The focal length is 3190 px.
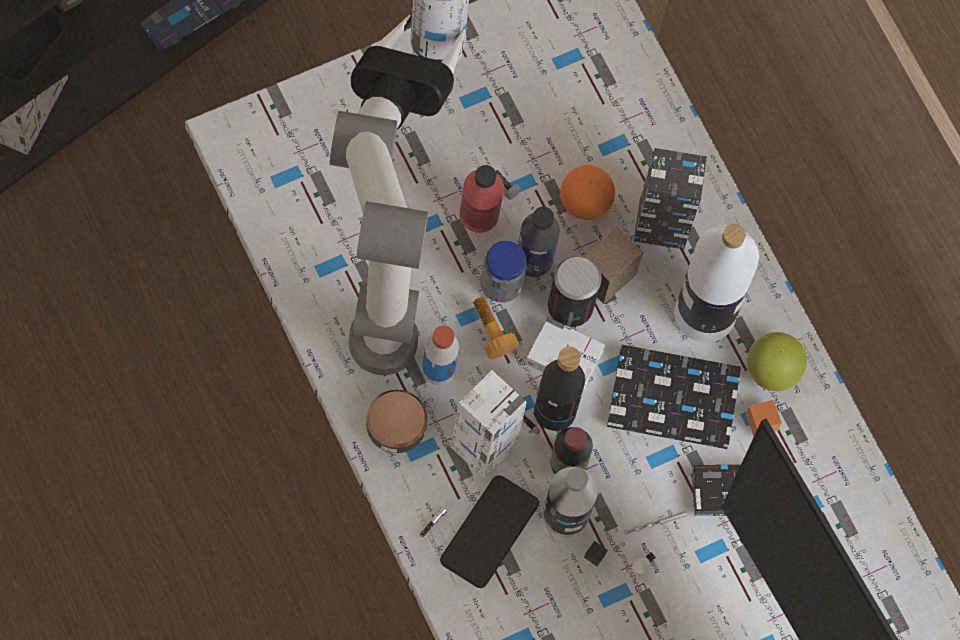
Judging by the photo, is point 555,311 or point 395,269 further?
point 555,311

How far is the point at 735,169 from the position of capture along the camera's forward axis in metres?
5.128

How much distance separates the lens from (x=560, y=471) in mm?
4335

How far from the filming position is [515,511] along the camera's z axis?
4434mm

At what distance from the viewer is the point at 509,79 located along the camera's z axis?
4.668 m

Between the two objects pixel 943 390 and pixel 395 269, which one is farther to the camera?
pixel 943 390

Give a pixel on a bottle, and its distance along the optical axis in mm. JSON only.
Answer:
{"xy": [481, 199], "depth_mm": 4478}

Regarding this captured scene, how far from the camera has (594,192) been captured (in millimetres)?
4538

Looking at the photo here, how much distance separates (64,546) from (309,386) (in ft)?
1.616

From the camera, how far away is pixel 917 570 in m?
4.450

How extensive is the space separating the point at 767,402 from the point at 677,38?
86.9 centimetres

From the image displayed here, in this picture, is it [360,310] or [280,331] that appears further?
[280,331]

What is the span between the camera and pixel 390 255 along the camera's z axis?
4.036m

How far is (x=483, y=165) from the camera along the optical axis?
445.8 cm

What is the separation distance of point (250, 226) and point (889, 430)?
107.7 centimetres

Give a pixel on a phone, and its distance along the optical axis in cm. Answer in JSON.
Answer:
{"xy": [489, 531], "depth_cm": 442.2}

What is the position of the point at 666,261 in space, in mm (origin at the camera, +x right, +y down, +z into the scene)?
(268, -84, 4585)

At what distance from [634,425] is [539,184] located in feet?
1.293

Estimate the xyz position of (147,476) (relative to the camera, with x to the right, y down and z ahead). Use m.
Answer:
(-0.555, 0.261, 5.320)
